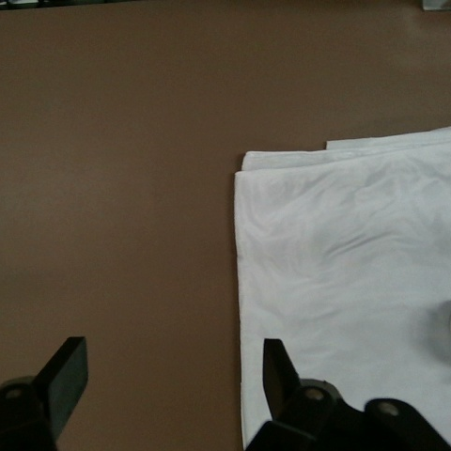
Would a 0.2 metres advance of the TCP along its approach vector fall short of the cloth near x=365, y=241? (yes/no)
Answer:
yes
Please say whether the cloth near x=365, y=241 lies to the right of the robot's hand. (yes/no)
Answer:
yes
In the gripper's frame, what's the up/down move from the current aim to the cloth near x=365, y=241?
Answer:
up 0.015 metres
